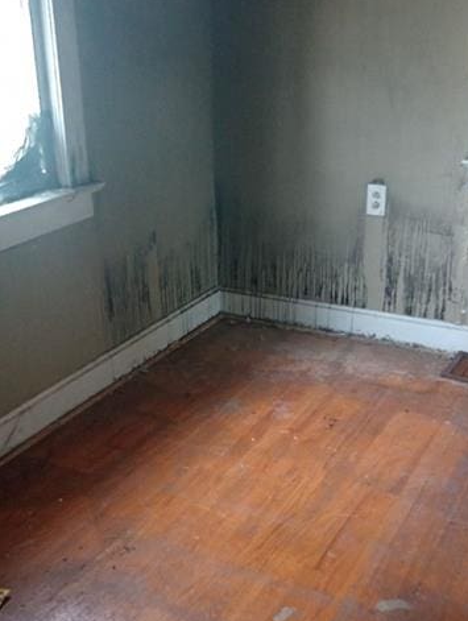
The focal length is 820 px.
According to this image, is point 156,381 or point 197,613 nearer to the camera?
point 197,613

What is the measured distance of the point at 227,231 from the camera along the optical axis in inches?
136

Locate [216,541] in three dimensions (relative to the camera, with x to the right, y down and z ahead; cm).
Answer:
(-4, 59, 206)

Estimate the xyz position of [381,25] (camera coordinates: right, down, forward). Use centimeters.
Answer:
(51, -99, 293)

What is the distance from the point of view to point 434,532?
2.07m

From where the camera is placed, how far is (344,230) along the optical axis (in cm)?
321

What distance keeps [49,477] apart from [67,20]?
1.34 m

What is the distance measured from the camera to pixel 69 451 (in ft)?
8.20

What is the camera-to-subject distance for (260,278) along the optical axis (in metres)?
3.45

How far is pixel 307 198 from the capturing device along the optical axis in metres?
3.24

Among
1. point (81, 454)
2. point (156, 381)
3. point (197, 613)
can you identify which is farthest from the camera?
point (156, 381)

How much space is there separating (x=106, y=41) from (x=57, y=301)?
83 cm

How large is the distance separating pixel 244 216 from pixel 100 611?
1.92 metres

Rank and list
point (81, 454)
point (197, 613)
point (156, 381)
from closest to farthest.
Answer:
1. point (197, 613)
2. point (81, 454)
3. point (156, 381)

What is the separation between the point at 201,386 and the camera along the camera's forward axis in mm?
2917

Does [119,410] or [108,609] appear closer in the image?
[108,609]

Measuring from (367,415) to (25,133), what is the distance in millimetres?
1376

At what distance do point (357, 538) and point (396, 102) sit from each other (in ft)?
5.37

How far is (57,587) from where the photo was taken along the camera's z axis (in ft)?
6.26

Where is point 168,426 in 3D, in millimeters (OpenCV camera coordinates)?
(-213, 376, 2647)

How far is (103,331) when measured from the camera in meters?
2.87

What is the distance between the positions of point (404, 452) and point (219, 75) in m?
1.66

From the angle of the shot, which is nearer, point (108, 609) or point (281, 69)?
point (108, 609)
